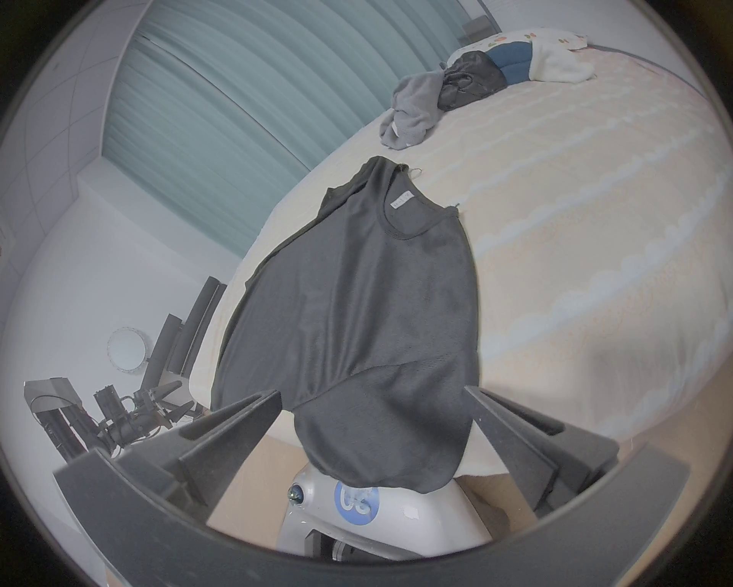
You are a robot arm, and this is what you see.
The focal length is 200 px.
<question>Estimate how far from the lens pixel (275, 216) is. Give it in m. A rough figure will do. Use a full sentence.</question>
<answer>The estimated depth of pixel (275, 216) from the camera is 1.09 metres.</answer>
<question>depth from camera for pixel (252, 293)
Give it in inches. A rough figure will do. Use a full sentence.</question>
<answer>The depth of pixel (252, 293) is 20 inches.</answer>
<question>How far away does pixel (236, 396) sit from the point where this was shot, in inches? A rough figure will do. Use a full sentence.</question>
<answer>The estimated depth of pixel (236, 396) from the camera is 12 inches.</answer>
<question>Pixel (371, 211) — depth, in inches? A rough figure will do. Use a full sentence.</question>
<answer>The camera sees pixel (371, 211) at a depth of 11 inches.</answer>
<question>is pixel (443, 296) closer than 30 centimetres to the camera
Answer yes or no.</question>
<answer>Yes.</answer>
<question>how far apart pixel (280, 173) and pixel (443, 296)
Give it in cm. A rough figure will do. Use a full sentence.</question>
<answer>A straight line from pixel (280, 173) to pixel (443, 296) would be 198 centimetres long.</answer>
